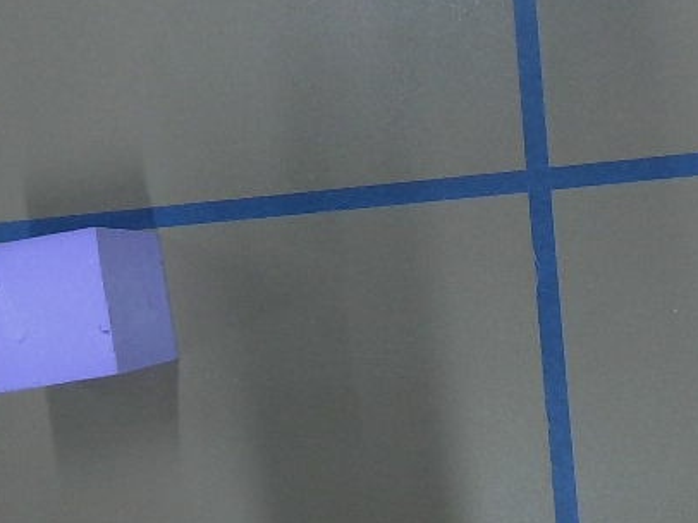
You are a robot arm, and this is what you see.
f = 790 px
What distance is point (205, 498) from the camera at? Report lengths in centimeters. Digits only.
38.0
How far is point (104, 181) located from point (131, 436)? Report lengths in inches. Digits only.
4.9
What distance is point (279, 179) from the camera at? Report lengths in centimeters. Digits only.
37.6
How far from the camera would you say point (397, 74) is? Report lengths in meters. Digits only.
0.367
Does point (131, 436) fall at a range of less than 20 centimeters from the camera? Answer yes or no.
no
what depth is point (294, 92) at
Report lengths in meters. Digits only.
0.376
